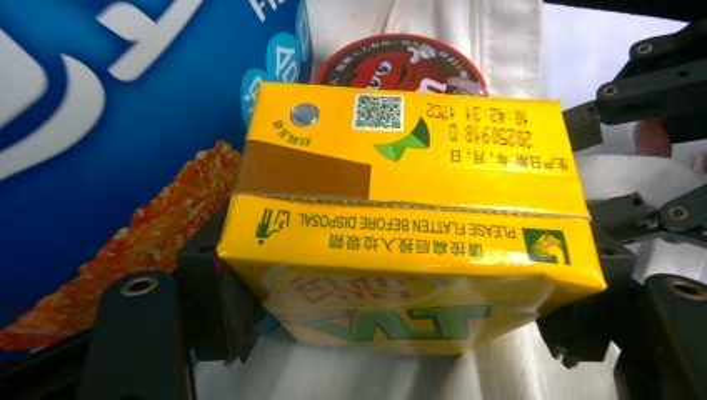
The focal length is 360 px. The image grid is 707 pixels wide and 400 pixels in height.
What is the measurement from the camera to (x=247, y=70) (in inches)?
3.41

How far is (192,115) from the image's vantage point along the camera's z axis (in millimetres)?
77

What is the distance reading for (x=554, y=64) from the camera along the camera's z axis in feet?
0.772

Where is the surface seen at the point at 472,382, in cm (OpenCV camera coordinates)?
(4.0, 6.1, 12.0)

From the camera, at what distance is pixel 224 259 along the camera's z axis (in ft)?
0.216

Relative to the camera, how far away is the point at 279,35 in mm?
99

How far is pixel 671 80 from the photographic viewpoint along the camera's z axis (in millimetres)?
142

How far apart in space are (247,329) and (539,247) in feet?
0.205

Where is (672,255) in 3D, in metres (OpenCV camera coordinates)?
(0.152, 0.026, 0.171)

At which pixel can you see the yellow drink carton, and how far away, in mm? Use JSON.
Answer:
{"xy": [401, 225], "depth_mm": 66}

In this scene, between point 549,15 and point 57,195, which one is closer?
point 57,195

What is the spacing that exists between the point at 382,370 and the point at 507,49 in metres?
0.155

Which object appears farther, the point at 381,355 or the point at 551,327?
the point at 381,355

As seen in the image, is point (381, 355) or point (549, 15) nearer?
point (381, 355)

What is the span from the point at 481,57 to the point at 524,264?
0.138m

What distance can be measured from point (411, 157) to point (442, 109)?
0.047 feet

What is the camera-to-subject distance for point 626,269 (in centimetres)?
6.9

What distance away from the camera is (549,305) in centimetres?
7.4
